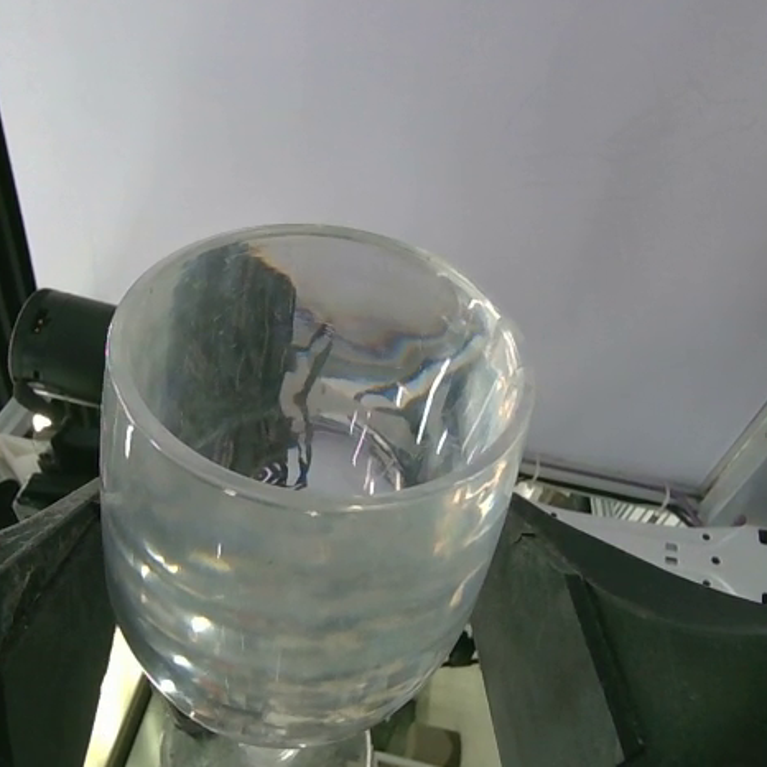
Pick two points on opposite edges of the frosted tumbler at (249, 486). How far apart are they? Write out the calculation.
Physical span ≈ 6.2 cm
Edges: (104, 486), (511, 486)
Span in the image = 511 − 104 = 407 px
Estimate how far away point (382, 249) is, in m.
0.12
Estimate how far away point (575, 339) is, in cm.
74.5
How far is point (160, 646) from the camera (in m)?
0.10
